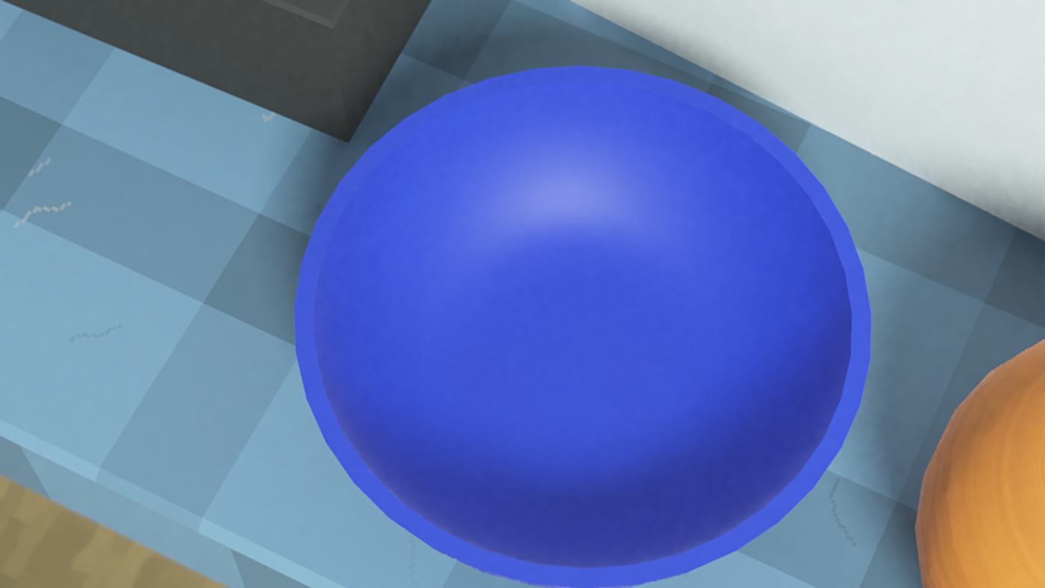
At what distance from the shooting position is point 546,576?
0.296 metres

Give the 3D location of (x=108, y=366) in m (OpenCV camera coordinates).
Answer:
(-0.069, 0.012, 0.340)

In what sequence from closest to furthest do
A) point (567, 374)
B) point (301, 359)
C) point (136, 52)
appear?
1. point (301, 359)
2. point (567, 374)
3. point (136, 52)

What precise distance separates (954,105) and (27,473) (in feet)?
0.556

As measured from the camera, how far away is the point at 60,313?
34.4cm

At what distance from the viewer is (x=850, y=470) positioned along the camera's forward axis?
0.333 m

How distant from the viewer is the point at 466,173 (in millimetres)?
340

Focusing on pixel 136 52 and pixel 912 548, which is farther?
pixel 136 52

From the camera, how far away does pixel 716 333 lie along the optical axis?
1.110 ft

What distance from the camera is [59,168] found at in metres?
0.356

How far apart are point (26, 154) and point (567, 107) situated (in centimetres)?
9.7

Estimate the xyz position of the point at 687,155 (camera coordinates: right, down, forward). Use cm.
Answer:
(2.8, -2.3, 33.8)

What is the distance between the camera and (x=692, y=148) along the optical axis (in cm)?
33.7

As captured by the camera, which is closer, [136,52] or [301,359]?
[301,359]

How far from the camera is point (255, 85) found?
1.164ft

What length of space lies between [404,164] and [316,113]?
0.030m

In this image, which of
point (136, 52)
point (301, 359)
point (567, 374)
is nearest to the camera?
point (301, 359)

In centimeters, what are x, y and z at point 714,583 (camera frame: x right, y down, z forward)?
(3.1, 4.6, 32.4)

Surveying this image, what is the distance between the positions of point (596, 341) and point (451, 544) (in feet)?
0.179

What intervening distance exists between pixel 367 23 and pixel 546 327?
5.9cm

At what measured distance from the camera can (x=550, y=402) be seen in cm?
33.3

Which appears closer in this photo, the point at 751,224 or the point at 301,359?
the point at 301,359

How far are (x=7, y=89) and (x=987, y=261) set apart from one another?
17.6 cm
